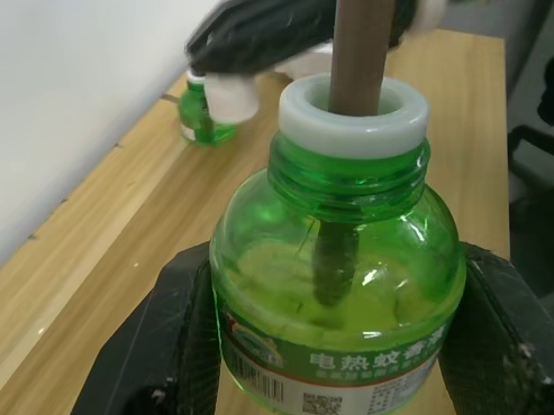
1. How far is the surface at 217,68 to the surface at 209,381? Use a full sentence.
The vector from the surface at 217,68 to the surface at 209,381 has a length of 0.144 m.
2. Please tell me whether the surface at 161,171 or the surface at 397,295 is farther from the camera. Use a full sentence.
Checking the surface at 161,171 against the surface at 397,295, the farther from the camera turns out to be the surface at 161,171.
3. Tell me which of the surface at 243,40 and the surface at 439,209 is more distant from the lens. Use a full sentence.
Comparing the surface at 243,40 with the surface at 439,209, the object at greater depth is the surface at 243,40.
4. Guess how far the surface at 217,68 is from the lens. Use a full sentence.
Relative to the camera, the surface at 217,68 sits at a depth of 0.187 m.
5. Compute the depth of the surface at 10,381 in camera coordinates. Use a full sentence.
The range from the camera to the surface at 10,381 is 0.225 m.
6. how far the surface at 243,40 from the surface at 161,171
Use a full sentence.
Going straight from the surface at 243,40 to the surface at 161,171 covers 0.187 m.
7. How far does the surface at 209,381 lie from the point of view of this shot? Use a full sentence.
The camera sees the surface at 209,381 at a depth of 0.073 m.
